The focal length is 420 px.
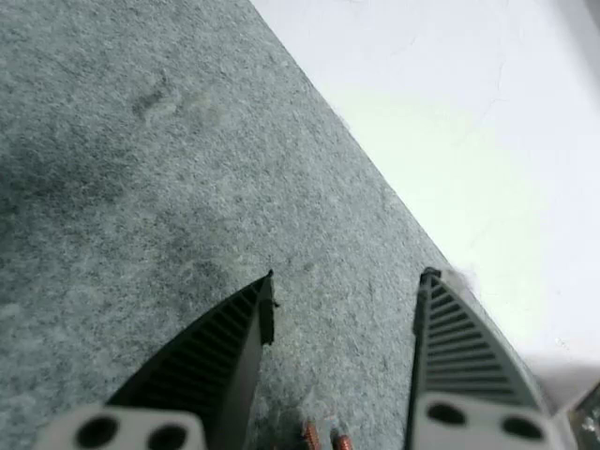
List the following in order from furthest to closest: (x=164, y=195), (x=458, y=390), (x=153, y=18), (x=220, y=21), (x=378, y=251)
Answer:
(x=378, y=251)
(x=220, y=21)
(x=153, y=18)
(x=164, y=195)
(x=458, y=390)

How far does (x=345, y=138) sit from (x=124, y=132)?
0.258 meters

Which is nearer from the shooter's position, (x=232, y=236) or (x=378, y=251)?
(x=232, y=236)

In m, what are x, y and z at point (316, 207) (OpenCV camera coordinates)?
(0.013, -0.014, 0.341)

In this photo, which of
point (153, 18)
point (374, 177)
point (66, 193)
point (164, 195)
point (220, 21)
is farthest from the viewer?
point (374, 177)

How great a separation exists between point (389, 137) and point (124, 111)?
0.946 feet

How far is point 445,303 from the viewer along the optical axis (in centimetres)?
11.0

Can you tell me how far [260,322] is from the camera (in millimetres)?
121

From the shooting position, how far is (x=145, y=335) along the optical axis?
0.189m

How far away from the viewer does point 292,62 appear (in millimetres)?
420

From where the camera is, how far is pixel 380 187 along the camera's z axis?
0.451 metres

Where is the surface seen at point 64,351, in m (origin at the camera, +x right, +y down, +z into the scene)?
(-0.091, 0.048, 0.162)

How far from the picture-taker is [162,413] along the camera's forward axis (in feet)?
0.244

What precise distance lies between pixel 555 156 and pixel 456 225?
122mm

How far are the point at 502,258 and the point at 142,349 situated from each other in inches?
17.29

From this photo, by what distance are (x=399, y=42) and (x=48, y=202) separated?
1.091 ft

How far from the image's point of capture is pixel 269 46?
1.307 ft

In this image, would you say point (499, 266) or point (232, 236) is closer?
point (232, 236)

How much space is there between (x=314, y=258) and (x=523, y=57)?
0.865 ft

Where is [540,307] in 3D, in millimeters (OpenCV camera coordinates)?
(299, 102, 528)

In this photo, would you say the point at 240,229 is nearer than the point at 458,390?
No

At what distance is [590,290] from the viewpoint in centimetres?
49.6

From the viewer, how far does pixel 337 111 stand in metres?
0.445
